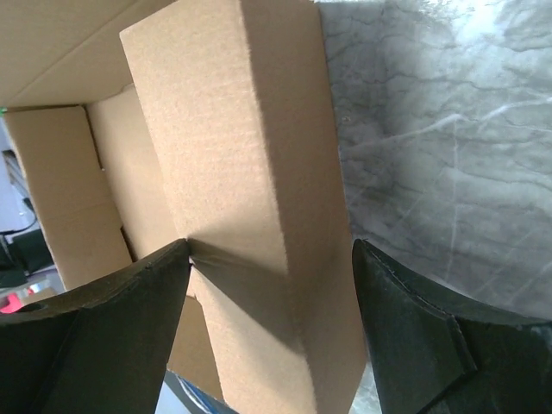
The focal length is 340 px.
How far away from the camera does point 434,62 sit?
0.12 metres

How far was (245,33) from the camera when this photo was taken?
0.10m

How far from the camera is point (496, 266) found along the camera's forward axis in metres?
0.13

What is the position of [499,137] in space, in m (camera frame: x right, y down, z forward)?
(0.074, -0.023, 0.114)

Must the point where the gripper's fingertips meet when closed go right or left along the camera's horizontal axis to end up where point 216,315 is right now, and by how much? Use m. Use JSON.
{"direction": "left", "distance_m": 0.024}

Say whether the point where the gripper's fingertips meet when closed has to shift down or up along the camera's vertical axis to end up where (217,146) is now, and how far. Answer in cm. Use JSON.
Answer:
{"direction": "up", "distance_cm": 3.9}

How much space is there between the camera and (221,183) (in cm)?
12.0

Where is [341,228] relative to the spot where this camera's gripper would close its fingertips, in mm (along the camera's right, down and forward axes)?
(33, -8, 6)

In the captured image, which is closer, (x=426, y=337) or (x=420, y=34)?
(x=426, y=337)

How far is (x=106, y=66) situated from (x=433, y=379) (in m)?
0.23

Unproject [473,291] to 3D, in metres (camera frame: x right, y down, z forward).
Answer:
(0.078, 0.035, 0.137)

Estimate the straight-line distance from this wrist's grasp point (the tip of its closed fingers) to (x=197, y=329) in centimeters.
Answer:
14.0

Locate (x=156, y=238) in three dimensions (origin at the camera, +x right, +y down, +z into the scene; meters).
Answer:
(-0.113, 0.030, 0.303)

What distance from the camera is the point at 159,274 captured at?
111 millimetres

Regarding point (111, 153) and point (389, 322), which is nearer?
point (389, 322)

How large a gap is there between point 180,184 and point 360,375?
12.8 cm

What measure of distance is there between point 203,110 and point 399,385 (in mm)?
101

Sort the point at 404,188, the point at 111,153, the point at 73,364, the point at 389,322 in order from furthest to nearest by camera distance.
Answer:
the point at 111,153 → the point at 404,188 → the point at 389,322 → the point at 73,364

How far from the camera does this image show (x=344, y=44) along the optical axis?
14.0cm

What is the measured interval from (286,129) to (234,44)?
31 mm

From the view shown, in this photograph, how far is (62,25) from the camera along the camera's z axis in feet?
0.46

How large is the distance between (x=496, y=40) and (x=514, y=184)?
48 millimetres

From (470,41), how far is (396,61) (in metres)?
0.03

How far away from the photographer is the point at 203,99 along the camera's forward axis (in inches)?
4.42

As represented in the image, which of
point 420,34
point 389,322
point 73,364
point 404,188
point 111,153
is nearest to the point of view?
point 73,364

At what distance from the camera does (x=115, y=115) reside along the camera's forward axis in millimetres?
279
